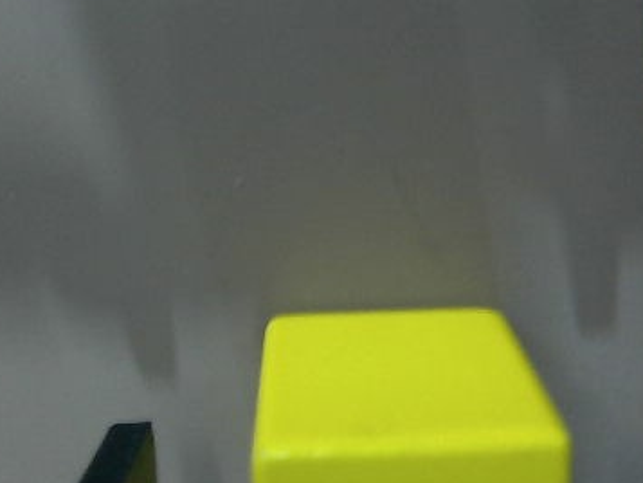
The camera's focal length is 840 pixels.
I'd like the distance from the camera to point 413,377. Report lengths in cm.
15.9 centimetres

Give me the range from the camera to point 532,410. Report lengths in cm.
14.7 centimetres

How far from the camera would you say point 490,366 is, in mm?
162 millimetres

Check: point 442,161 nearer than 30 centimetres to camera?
yes

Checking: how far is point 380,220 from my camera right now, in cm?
18.2 centimetres

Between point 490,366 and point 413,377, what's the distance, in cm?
1.5 centimetres

